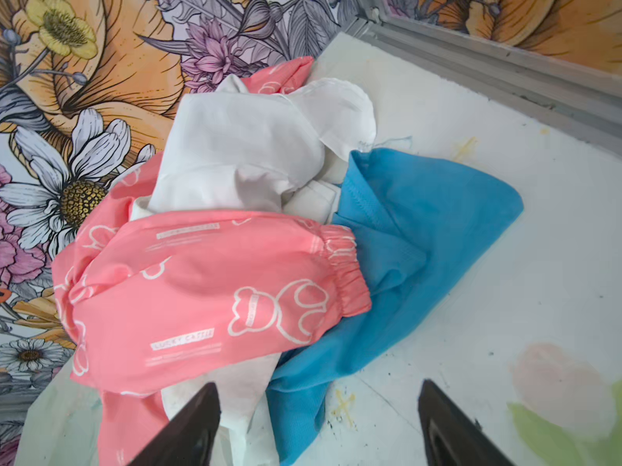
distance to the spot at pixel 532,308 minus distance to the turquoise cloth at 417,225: -0.055 m
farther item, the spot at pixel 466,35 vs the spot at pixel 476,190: The spot at pixel 466,35
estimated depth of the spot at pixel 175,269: 0.161 m
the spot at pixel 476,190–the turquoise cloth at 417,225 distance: 0.048 m
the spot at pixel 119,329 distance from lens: 0.163 m
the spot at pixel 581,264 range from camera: 0.155 m
